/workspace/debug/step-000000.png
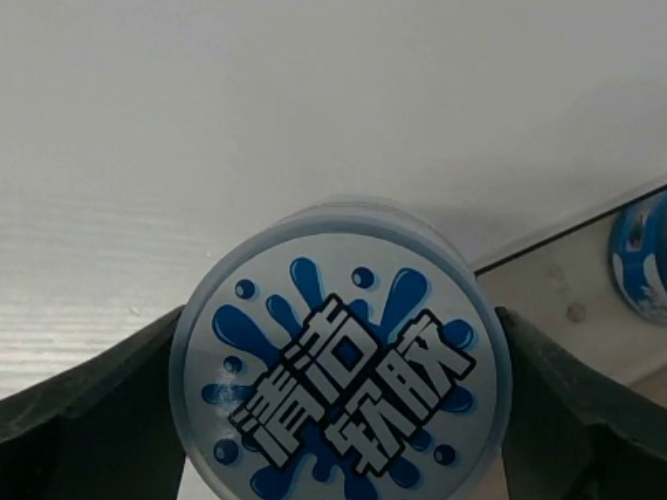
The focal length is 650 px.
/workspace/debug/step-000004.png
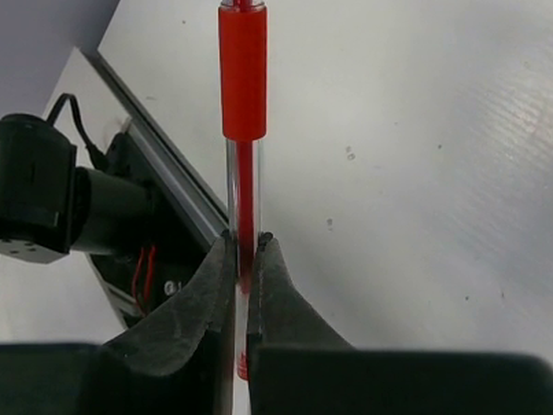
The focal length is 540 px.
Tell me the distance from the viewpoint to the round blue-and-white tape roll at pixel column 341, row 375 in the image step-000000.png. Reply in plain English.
Along the camera's viewing axis, the round blue-and-white tape roll at pixel column 341, row 375 in the image step-000000.png is 11.9 centimetres out.
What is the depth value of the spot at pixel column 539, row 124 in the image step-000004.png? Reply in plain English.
The camera's distance to the spot at pixel column 539, row 124 in the image step-000004.png comes out to 23.2 centimetres.
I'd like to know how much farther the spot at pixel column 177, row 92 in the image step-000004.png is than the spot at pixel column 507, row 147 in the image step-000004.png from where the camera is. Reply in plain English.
Seen from the camera, the spot at pixel column 177, row 92 in the image step-000004.png lies further off than the spot at pixel column 507, row 147 in the image step-000004.png by about 20.6 centimetres.
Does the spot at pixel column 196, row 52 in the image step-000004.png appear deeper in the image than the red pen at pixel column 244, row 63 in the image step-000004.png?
yes
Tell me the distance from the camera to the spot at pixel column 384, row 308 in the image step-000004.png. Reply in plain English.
The picture puts the spot at pixel column 384, row 308 in the image step-000004.png at a depth of 26.9 centimetres.
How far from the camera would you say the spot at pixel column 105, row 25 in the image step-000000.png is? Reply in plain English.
As far as I can tell, the spot at pixel column 105, row 25 in the image step-000000.png is 27.8 centimetres from the camera.
